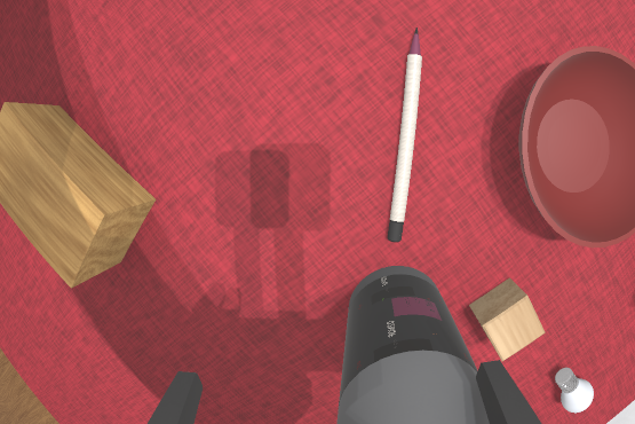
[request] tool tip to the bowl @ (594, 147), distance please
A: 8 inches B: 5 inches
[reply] A
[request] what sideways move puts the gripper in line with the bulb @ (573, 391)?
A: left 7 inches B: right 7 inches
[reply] B
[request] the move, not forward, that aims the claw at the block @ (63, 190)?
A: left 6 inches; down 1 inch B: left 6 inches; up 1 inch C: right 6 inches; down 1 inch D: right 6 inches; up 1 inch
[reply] B
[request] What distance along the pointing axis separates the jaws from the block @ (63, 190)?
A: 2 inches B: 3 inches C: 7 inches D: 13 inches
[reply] B
